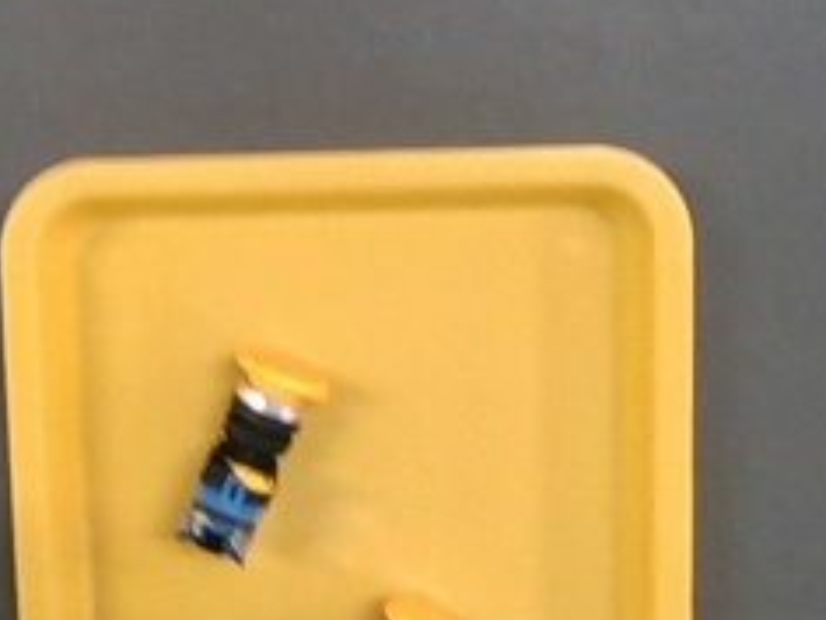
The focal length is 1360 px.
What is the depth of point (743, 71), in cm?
52.9
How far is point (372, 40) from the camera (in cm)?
54.1
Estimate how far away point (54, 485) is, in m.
0.546
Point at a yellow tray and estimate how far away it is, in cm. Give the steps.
Location: (491, 295)
Endpoints: (19, 562), (687, 562)
Size in the image = 687 - 19 = 668 px
Actual size: about 26.4 cm
Depth = focal length * actual size / size in the image = 1360 * 26.4 / 668 = 53.7 cm
